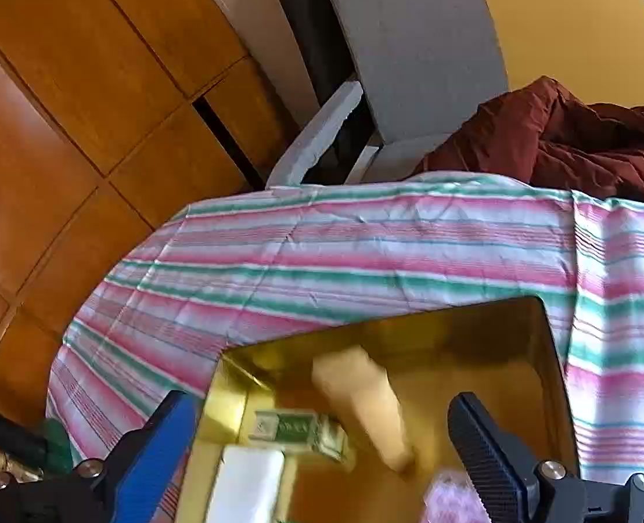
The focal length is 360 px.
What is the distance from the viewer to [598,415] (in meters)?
0.177

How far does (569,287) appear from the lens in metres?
0.243

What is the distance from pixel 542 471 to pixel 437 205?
0.345 metres

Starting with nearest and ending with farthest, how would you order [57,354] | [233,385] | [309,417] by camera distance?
1. [309,417]
2. [233,385]
3. [57,354]

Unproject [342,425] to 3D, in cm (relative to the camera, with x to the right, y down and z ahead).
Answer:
(1.7, 12.7, 25.8)

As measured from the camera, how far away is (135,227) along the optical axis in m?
0.875

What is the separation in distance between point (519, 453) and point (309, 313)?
30.4cm

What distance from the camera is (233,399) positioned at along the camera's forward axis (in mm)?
308

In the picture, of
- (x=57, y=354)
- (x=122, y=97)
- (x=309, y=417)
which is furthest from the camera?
(x=122, y=97)

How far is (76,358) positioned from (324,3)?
1051 mm

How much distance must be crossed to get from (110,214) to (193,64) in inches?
22.27

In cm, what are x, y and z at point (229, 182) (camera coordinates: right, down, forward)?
(-30.7, -26.6, 114.5)

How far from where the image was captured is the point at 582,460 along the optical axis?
16.3cm

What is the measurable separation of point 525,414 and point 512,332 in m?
0.061

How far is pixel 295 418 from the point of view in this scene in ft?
0.834

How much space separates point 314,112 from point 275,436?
129.5 centimetres

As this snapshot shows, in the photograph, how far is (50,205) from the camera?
0.667 meters

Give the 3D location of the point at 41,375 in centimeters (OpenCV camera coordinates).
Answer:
(-67.2, 25.3, 62.4)

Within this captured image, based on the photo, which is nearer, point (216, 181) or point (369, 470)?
point (369, 470)

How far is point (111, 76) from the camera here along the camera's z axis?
77.0 centimetres

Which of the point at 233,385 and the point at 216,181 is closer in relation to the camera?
the point at 233,385

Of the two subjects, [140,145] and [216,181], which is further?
[216,181]

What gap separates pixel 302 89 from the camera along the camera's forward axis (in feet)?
4.126
